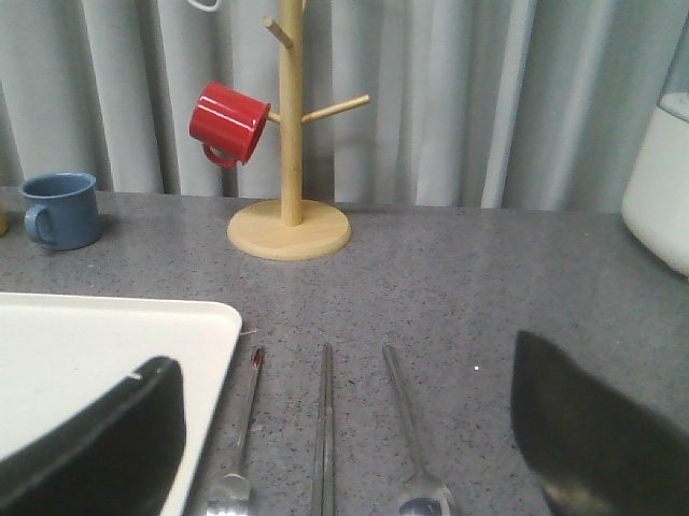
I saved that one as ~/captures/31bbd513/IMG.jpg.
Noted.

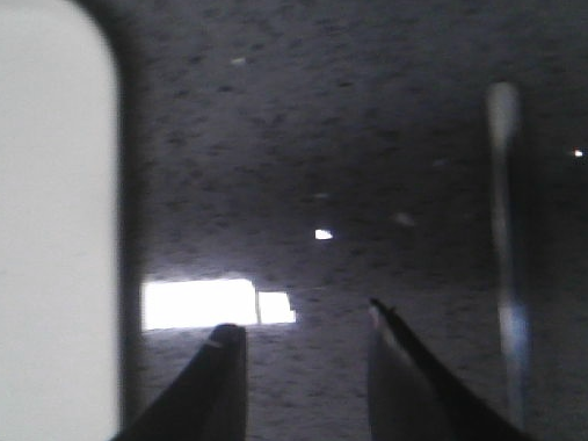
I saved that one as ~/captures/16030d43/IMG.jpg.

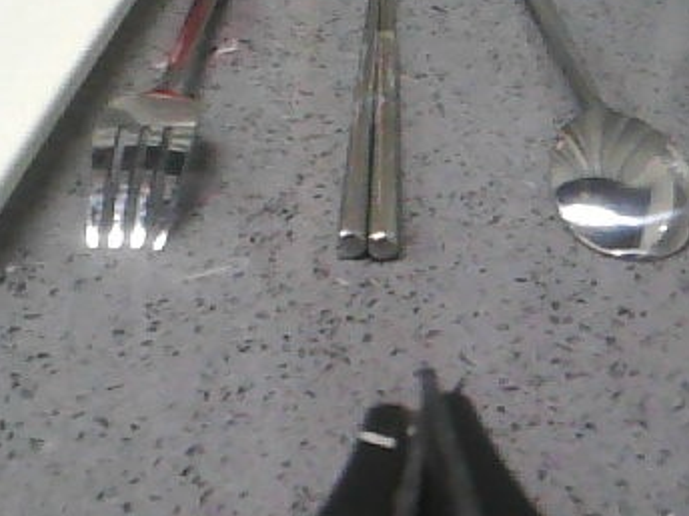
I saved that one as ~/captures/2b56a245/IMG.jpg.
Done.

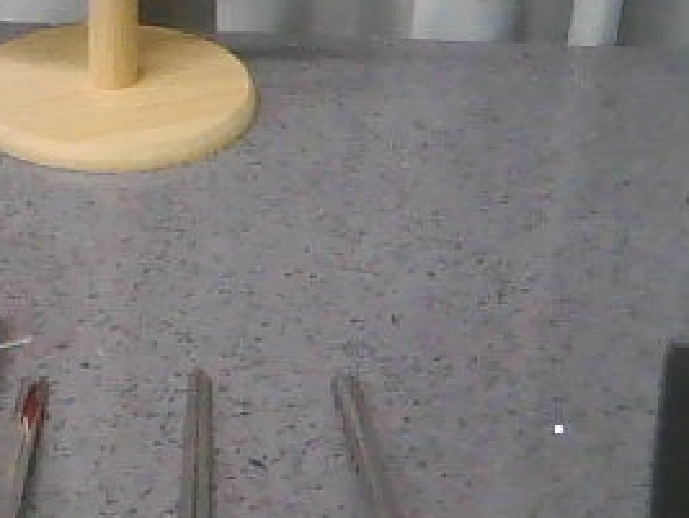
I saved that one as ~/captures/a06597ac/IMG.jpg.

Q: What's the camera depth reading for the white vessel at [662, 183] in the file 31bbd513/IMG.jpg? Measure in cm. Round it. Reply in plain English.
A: About 57 centimeters.
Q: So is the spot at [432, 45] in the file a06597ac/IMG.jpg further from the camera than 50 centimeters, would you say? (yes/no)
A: yes
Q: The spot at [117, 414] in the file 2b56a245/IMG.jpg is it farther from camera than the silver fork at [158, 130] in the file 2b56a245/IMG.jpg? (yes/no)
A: no
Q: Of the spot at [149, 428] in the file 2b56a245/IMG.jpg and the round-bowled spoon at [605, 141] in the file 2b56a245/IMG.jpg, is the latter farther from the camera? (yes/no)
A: yes
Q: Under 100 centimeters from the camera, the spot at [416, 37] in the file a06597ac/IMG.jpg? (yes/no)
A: yes
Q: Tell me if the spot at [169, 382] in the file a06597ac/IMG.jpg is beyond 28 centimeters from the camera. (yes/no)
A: yes
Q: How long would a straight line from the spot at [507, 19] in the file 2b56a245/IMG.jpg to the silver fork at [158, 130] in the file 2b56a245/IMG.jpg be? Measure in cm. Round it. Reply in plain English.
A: That's roughly 14 centimeters.
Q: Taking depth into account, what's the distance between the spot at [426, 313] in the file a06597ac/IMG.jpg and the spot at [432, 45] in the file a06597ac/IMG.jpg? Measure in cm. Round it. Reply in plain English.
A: Just about 26 centimeters.
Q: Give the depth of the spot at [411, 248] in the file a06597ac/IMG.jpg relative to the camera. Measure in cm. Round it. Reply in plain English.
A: Roughly 54 centimeters from the viewpoint.
